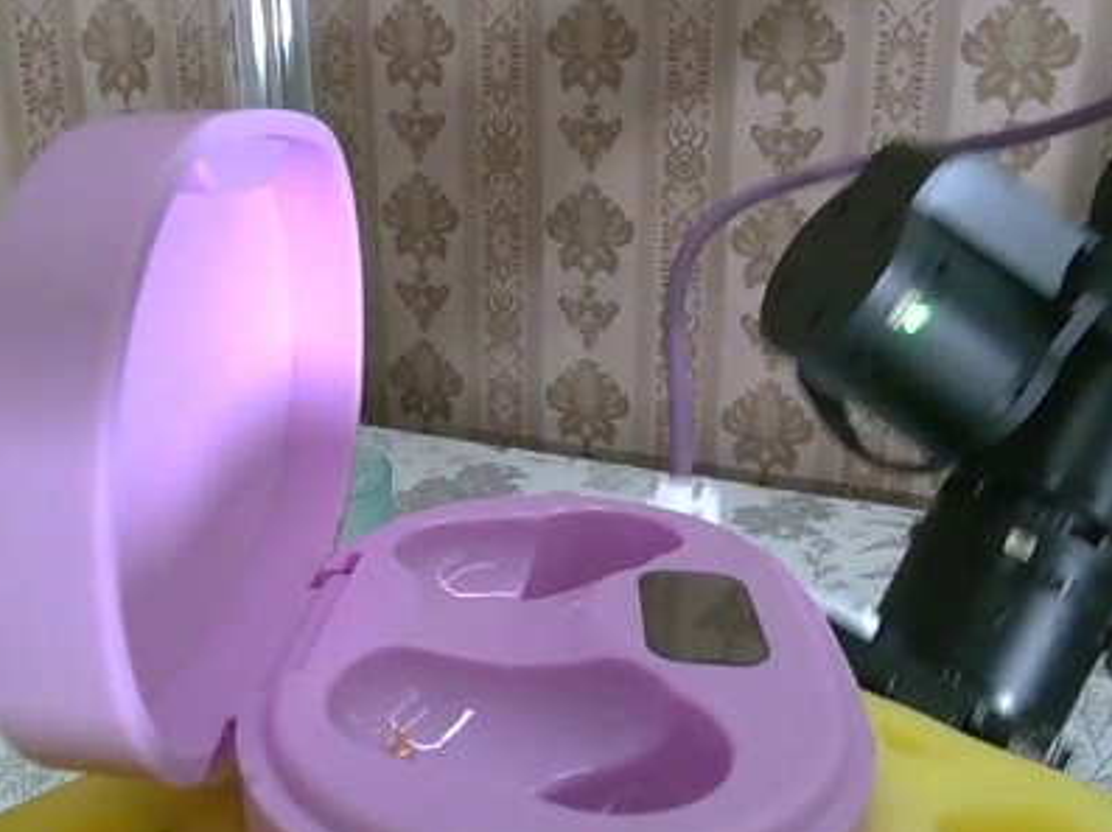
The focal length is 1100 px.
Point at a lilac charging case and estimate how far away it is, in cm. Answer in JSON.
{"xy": [544, 740], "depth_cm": 6.9}
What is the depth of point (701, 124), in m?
0.760
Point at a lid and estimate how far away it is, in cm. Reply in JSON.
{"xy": [152, 424], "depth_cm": 7.3}
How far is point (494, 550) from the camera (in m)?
0.096
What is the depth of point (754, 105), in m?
0.744
